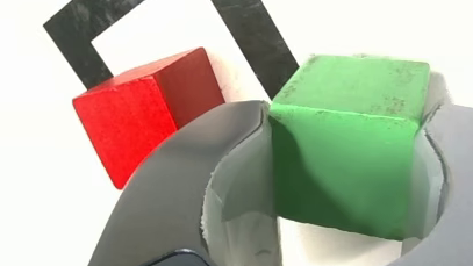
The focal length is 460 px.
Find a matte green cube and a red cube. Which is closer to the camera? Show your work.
Matte green cube: pixel (345, 114), depth ≈ 10.8 cm
Red cube: pixel (140, 107), depth ≈ 15.9 cm
Compare the depths: 10.8 < 15.9
Closer to the camera: matte green cube
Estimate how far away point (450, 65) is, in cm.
16.1
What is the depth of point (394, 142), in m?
0.11
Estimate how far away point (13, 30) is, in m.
0.21
